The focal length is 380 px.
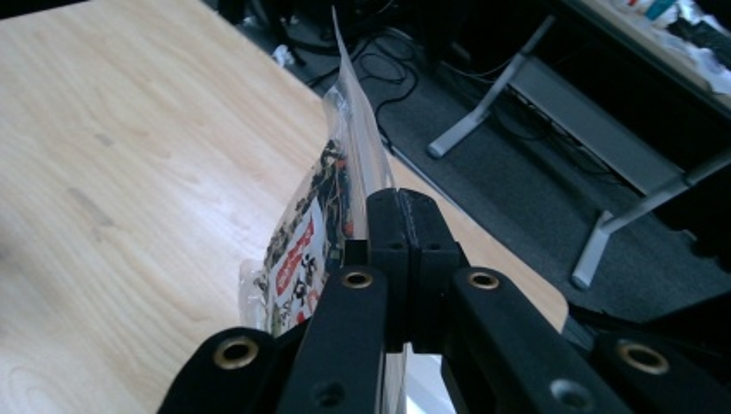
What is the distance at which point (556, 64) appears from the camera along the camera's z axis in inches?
56.44

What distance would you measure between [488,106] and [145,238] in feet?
4.894

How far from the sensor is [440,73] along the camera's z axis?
1807 mm

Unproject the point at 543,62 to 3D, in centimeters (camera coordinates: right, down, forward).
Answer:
(67.7, -54.4, 140.9)

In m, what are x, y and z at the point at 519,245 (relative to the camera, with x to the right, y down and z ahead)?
(0.570, 0.144, 1.376)

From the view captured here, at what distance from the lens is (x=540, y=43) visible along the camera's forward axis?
1.389 metres

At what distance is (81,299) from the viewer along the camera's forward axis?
338 millimetres

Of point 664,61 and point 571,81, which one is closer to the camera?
point 664,61

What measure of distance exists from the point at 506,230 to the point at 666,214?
0.885 m

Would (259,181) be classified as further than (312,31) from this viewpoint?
No

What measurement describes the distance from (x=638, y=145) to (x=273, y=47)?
4.641 feet

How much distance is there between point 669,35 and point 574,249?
0.810 meters

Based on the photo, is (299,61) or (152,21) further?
(299,61)

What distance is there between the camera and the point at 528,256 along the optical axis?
136.2 cm

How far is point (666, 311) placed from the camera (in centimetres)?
142.4

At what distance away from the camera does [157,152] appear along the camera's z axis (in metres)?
0.441

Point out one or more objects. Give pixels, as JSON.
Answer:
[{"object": "snack bag", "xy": [297, 259]}]

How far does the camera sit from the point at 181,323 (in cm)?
35.3
